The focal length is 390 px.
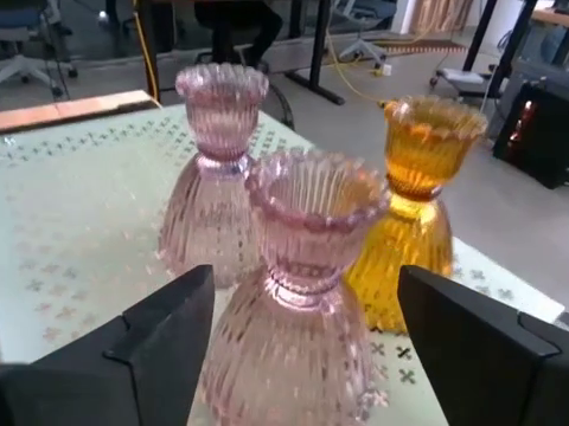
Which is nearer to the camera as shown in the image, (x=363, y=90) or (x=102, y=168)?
(x=102, y=168)

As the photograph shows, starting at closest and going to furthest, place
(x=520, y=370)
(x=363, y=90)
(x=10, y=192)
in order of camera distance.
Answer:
1. (x=520, y=370)
2. (x=10, y=192)
3. (x=363, y=90)

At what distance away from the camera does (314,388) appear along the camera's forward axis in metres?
0.125

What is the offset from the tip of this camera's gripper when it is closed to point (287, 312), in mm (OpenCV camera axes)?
(-8, 13, 11)

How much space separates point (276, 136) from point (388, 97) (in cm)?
311.4

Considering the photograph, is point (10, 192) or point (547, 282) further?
point (547, 282)

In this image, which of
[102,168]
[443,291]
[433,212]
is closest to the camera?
[443,291]

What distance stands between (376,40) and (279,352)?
4.520m

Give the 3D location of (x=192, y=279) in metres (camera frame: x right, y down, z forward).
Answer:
(-0.022, 0.016, 0.092)

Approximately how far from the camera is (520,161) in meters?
2.371

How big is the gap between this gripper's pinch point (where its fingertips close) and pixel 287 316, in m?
0.019

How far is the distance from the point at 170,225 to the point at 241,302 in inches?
2.97

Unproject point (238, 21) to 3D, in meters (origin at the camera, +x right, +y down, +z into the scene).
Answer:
(-0.336, -1.406, 2.811)

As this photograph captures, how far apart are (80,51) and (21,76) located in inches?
21.73

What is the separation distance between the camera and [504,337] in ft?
0.217

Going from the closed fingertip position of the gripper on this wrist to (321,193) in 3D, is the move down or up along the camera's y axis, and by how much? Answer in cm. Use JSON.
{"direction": "up", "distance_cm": 2.4}

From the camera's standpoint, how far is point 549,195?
2156 millimetres

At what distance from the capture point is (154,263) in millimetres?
192

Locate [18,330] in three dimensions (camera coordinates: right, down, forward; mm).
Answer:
(-109, 48, 154)

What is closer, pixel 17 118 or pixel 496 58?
pixel 17 118

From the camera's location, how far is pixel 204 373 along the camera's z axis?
5.72 inches

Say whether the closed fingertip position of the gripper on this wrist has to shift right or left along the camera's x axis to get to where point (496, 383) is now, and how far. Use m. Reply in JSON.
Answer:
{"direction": "right", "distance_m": 0.029}

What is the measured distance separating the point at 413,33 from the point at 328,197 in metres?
4.749

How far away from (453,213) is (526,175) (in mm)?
756

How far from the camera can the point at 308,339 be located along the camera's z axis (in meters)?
0.121

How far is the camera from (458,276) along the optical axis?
0.203 m

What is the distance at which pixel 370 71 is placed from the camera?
370.5 centimetres
